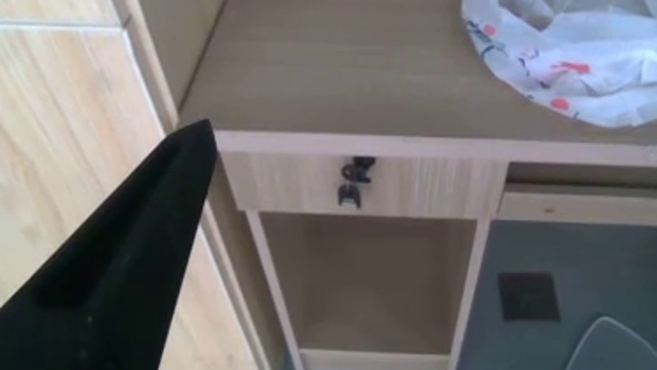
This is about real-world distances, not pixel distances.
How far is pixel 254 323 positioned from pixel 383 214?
330mm

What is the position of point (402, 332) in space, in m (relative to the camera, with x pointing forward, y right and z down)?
(0.997, 0.131, 0.253)

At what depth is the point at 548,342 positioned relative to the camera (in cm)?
106.9

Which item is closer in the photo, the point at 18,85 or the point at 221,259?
the point at 18,85

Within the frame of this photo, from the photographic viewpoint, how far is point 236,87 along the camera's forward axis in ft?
1.909

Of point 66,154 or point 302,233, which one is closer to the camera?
point 66,154

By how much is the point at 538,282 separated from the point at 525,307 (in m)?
0.061

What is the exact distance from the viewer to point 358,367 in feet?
3.402

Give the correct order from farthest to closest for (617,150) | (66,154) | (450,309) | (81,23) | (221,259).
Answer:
(450,309) → (221,259) → (66,154) → (617,150) → (81,23)

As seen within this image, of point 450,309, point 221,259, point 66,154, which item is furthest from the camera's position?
point 450,309

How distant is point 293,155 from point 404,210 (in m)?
0.143

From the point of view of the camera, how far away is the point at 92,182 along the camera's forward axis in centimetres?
62.3

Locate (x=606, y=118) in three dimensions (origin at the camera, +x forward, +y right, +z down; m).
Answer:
(0.508, 0.258, -0.060)

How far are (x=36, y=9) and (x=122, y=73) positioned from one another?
7.7 centimetres

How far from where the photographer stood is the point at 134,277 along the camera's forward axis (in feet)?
0.304

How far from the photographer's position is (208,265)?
2.377 feet

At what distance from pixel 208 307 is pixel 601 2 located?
629 mm

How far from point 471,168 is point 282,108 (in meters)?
0.193

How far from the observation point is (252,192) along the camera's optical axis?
0.623m

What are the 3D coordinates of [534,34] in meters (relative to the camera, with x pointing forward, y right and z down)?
(0.499, 0.186, -0.134)

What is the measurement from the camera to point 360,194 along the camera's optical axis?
1.989ft

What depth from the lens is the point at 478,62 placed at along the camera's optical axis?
57.9cm
